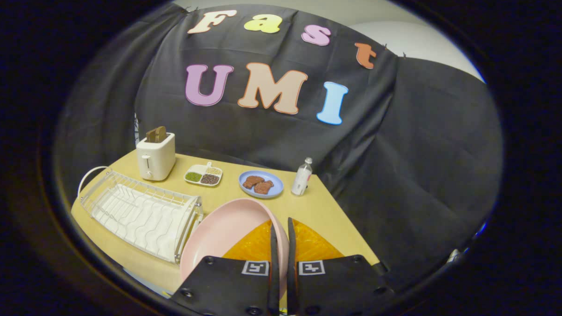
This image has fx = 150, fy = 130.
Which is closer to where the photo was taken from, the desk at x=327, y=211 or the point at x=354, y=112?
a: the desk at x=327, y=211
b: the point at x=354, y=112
a
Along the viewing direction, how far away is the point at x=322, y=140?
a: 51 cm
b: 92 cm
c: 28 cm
b
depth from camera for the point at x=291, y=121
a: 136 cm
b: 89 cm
b
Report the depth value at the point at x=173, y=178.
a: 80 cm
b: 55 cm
b
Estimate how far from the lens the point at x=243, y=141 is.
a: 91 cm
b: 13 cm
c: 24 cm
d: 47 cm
a
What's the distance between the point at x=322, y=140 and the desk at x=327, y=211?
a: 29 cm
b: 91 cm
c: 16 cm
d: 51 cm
d
